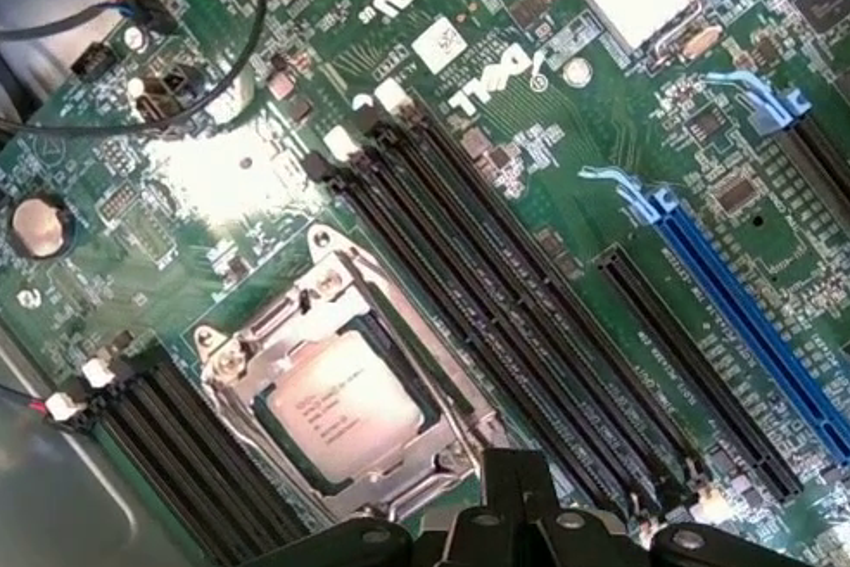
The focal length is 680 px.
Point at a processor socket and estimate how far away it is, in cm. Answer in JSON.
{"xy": [339, 386], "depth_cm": 21.8}
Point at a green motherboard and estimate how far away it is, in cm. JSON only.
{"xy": [196, 215], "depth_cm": 22.6}
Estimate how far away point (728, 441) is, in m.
0.205
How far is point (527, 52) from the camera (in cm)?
19.7
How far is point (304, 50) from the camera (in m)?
0.209
